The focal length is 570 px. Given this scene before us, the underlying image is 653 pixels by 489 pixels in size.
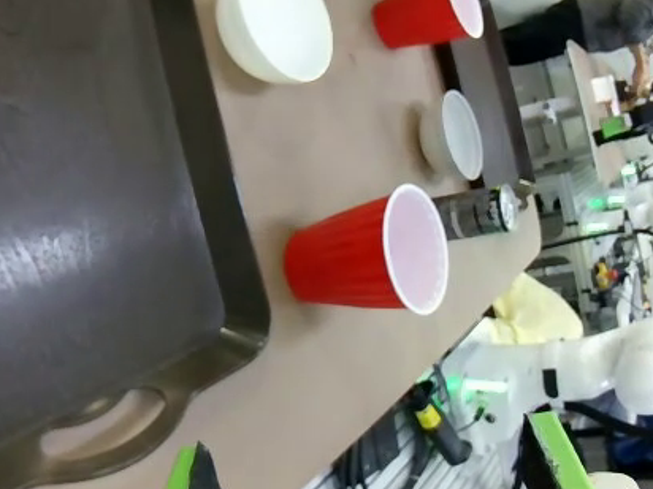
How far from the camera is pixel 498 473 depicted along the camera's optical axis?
1.13 meters

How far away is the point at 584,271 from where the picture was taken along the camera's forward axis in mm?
2444

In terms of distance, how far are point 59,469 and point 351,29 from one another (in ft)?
1.70

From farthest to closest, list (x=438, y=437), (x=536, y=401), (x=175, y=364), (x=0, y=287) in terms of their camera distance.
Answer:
(x=536, y=401), (x=438, y=437), (x=175, y=364), (x=0, y=287)

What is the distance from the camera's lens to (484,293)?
806 mm

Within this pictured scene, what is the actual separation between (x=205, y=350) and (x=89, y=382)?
8.9 centimetres

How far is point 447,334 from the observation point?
683mm

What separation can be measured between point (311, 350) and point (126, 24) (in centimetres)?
28.9

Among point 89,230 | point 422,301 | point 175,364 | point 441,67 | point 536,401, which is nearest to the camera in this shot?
point 89,230

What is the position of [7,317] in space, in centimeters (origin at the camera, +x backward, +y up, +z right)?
(-26.5, -3.9, -16.5)

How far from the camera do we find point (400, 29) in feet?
2.07

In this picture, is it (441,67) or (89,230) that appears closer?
(89,230)

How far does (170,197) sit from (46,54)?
123 mm

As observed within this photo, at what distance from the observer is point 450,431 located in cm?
87.0

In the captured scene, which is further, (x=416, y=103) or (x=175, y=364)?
(x=416, y=103)

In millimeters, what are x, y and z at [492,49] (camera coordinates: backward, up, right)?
(-1015, 368, 313)

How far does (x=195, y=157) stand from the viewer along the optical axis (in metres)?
0.38

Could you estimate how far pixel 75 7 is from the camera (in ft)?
1.04

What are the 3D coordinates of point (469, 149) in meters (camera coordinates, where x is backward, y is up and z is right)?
(-0.711, 0.121, 0.183)

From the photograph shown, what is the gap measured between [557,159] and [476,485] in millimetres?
2117

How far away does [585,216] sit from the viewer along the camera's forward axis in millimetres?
2532

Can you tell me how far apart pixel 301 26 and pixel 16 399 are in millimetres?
343

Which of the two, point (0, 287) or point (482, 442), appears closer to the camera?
point (0, 287)
